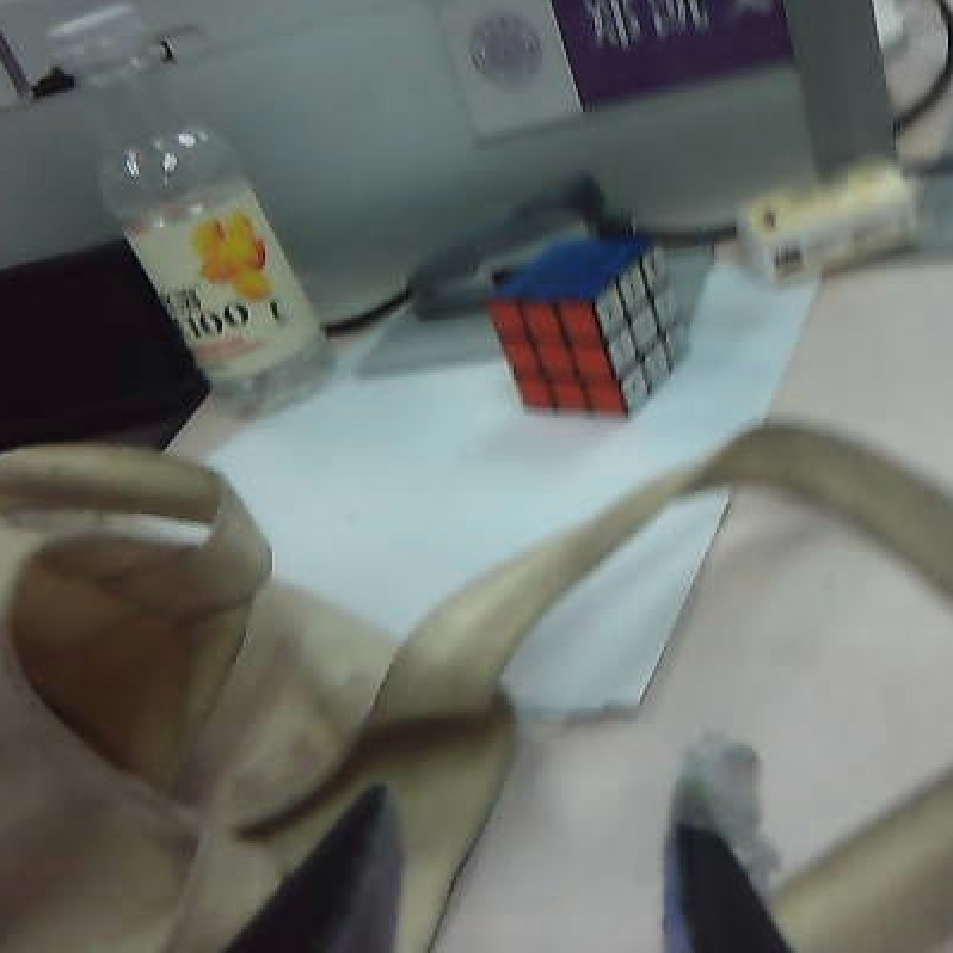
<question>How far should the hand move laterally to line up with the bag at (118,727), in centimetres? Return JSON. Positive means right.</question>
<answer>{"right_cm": -14.0}</answer>
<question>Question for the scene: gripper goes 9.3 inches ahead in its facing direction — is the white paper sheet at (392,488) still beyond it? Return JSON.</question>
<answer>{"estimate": true}</answer>
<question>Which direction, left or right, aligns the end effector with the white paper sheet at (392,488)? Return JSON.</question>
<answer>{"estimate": "left"}</answer>
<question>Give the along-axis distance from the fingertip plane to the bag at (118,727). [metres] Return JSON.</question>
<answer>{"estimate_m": 0.147}</answer>
